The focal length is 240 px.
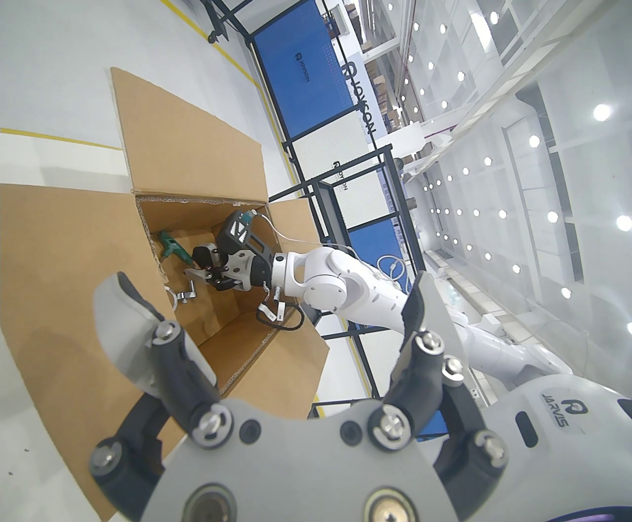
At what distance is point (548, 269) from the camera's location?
371.9cm

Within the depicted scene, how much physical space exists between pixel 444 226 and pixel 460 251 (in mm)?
771

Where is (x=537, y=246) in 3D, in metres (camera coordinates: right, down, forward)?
(4.014, -0.314, 3.802)

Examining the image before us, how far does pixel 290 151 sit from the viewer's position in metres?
3.205

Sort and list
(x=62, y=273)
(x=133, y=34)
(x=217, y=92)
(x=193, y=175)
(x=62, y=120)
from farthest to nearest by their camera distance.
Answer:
(x=217, y=92)
(x=133, y=34)
(x=62, y=120)
(x=193, y=175)
(x=62, y=273)

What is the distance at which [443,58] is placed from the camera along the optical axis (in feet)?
12.638

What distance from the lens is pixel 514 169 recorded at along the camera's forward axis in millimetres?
3822

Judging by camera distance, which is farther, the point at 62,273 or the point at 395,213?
the point at 395,213

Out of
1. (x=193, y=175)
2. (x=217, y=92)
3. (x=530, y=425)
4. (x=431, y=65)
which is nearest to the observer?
(x=193, y=175)

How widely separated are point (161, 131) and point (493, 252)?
6.258 m

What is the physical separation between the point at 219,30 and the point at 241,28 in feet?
3.664

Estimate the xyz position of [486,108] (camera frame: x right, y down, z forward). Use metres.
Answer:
(3.033, -2.575, 3.649)

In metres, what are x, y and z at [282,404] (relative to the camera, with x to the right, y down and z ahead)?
(-0.028, 0.200, 0.336)

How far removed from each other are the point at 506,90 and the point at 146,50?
4576 millimetres

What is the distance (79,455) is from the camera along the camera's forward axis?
127 millimetres

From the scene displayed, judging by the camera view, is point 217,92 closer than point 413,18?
Yes

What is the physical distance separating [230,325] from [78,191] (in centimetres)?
38.5

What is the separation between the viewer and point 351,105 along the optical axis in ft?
9.445

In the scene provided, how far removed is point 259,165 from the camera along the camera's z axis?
1.519ft

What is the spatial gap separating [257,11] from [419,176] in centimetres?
476.5

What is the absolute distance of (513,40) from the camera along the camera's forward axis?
8.874ft

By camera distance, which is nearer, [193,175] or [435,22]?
[193,175]

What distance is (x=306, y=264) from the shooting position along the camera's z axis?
41.9 centimetres
